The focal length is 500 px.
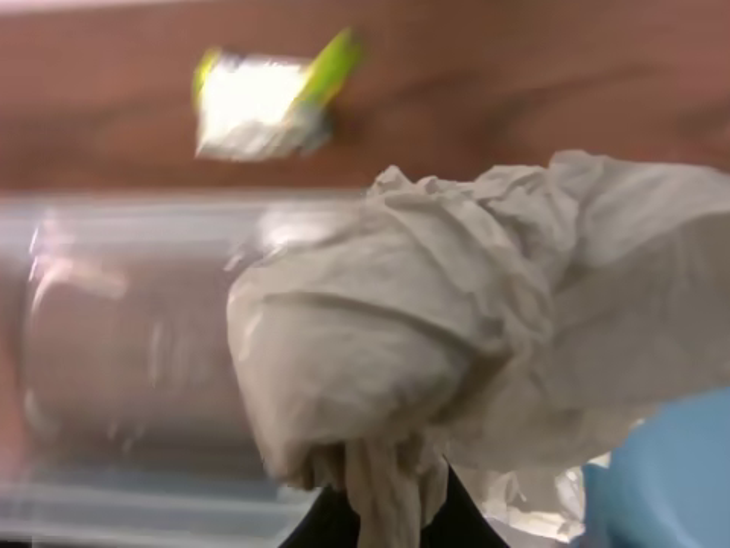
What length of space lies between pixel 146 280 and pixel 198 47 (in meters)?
0.153

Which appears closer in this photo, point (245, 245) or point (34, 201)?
point (245, 245)

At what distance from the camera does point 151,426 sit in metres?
0.297

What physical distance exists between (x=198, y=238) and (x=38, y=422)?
15.0cm

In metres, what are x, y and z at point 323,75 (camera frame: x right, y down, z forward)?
(-0.022, -0.108, 0.269)

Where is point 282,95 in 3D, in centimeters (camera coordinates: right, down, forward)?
(-4.6, -9.9, 27.6)

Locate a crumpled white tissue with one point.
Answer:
(537, 306)

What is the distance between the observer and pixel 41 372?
314mm

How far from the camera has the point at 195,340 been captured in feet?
0.977

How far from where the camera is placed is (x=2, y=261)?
1.072ft

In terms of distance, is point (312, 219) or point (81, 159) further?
point (81, 159)

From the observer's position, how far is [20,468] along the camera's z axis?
30.9 centimetres

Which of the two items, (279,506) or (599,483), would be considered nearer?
(599,483)

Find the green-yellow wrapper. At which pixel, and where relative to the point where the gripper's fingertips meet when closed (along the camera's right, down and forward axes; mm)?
(265, 104), offset (-60, -130, 187)

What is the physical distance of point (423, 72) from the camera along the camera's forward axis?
29.4 centimetres

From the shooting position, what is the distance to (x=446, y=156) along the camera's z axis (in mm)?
286

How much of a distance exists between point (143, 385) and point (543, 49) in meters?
0.309

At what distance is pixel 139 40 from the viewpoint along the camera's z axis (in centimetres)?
33.1

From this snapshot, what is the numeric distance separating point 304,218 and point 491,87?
134 mm

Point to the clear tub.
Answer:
(82,350)
